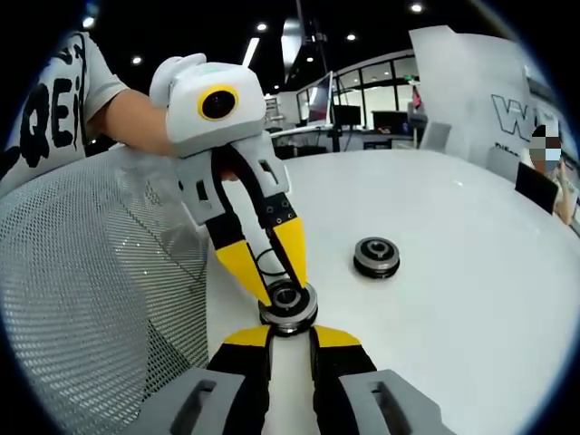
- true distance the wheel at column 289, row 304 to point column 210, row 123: 13.3 cm.
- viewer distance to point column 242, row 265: 11.6 cm.
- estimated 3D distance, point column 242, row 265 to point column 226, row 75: 12.7 cm.
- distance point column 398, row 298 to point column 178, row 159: 20.8 cm.
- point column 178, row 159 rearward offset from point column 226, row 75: 3.7 cm.
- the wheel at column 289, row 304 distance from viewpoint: 11.9 cm.
